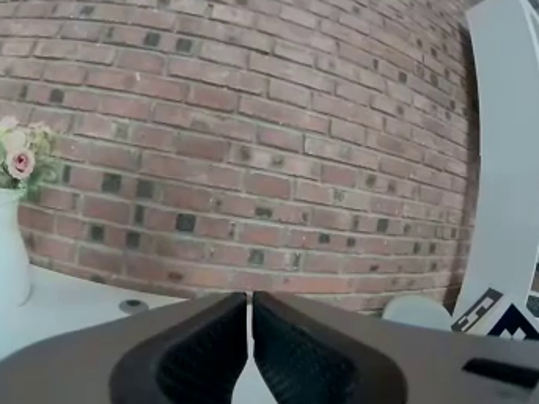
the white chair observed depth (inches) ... 23.4
